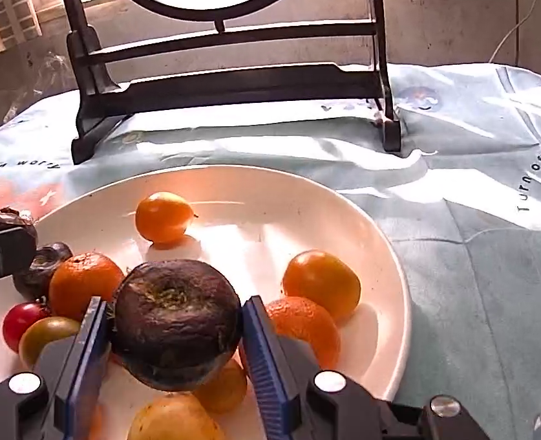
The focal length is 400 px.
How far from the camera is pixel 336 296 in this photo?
0.19 metres

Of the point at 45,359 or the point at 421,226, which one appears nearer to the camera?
the point at 45,359

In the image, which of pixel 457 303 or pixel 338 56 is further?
pixel 338 56

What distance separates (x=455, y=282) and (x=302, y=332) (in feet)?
0.39

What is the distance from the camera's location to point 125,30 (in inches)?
38.73

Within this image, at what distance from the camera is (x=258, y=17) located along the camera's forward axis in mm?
943

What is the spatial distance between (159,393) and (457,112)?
1.350 ft

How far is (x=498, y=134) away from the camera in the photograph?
1.171 ft

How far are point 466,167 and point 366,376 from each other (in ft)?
0.75

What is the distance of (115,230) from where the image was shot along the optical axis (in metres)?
0.28

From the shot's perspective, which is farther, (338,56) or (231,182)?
(338,56)

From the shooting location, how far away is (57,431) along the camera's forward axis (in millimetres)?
61

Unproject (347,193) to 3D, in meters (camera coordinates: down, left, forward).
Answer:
(-0.021, -0.063, 0.319)

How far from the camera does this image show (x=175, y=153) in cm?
37.8

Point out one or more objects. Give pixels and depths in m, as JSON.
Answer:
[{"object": "plate", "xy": [366, 238], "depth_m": 0.228}, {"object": "yellow fruit", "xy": [175, 439], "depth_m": 0.126}]

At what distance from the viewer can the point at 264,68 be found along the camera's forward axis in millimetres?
420

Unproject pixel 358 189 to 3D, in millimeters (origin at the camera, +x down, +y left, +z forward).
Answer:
(-24, -73, 321)

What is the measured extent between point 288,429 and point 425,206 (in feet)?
0.82
